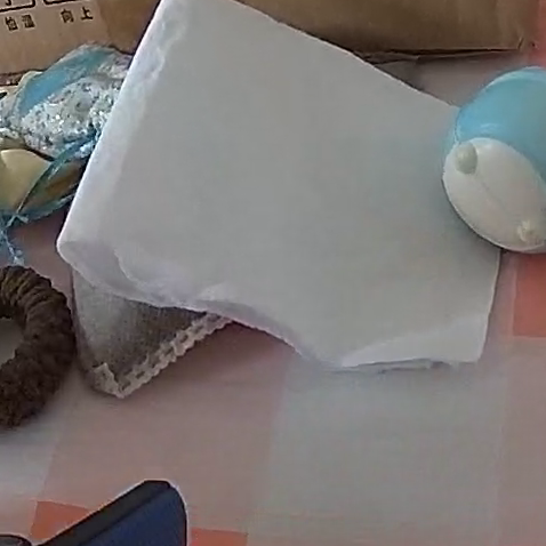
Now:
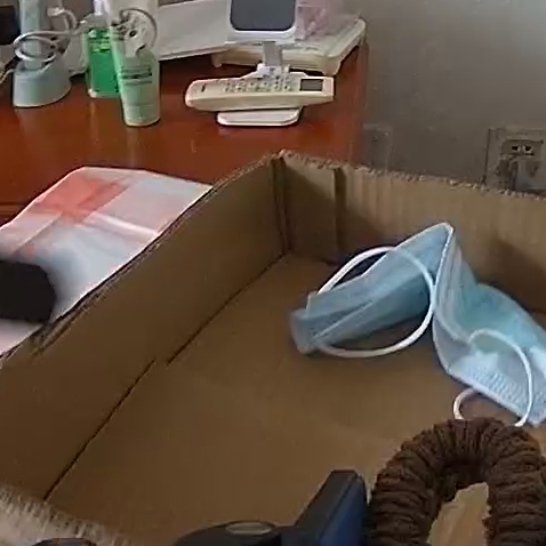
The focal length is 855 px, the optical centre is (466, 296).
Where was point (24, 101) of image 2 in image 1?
out of view
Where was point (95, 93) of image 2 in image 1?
out of view
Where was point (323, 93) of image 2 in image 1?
out of view
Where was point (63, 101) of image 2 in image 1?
out of view
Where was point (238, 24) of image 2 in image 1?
out of view
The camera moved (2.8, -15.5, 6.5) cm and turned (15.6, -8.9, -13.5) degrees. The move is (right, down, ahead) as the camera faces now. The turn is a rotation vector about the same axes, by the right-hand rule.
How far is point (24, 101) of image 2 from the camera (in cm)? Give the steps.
Match in image 1: out of view, so can't triangulate
Depth ≈ 76.7 cm
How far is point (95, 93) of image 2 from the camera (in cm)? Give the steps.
Match in image 1: out of view, so can't triangulate
Depth ≈ 78.0 cm
